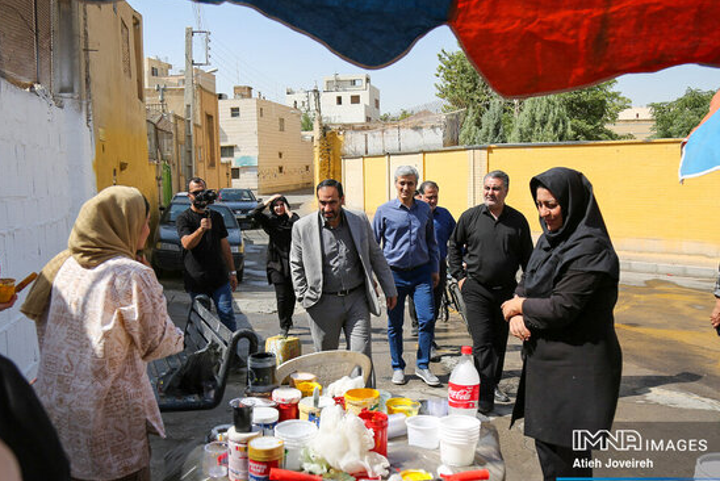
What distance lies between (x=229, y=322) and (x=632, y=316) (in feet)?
19.7

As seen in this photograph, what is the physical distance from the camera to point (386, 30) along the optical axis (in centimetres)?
217

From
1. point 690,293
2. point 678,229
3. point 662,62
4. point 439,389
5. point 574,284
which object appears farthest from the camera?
point 678,229

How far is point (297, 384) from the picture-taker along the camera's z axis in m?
3.01

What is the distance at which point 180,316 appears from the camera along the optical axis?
8.82m

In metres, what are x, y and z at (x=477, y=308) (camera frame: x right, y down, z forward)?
(1.00, 0.57, 5.07)

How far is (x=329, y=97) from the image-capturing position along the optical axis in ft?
253

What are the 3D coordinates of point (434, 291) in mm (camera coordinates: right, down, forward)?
(757, 516, 6095)

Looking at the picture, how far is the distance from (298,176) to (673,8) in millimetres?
51577

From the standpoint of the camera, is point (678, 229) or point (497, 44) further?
point (678, 229)

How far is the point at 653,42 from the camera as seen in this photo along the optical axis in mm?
2035

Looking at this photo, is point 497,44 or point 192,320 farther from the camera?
point 192,320

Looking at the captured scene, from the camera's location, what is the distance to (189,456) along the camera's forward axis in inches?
99.3

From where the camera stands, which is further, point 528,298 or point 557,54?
point 528,298

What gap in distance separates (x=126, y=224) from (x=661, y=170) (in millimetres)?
14549

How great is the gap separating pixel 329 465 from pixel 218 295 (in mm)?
4401

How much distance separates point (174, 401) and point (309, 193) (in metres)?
40.3

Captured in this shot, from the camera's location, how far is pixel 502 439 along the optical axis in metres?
4.55

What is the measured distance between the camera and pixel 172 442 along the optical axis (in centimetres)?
451

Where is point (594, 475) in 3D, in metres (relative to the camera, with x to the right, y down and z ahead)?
(1.53, 1.53, 3.91)

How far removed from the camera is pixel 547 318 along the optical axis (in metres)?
3.22

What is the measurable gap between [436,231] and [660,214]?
33.0 feet

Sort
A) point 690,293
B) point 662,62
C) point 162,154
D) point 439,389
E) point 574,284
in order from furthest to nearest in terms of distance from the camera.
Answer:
1. point 162,154
2. point 690,293
3. point 439,389
4. point 574,284
5. point 662,62
